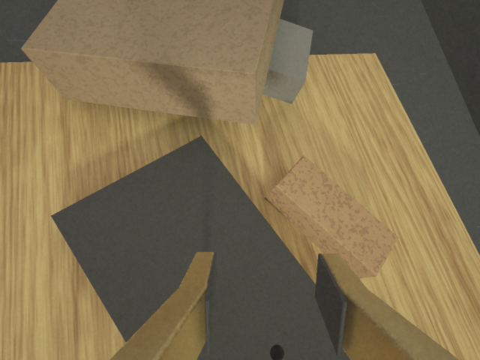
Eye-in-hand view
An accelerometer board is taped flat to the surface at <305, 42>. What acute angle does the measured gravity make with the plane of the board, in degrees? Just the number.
90
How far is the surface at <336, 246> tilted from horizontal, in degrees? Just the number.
89
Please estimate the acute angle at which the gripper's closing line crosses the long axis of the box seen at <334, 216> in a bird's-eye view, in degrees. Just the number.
40
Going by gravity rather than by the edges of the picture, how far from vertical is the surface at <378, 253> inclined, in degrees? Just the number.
90
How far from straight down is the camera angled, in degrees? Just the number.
26
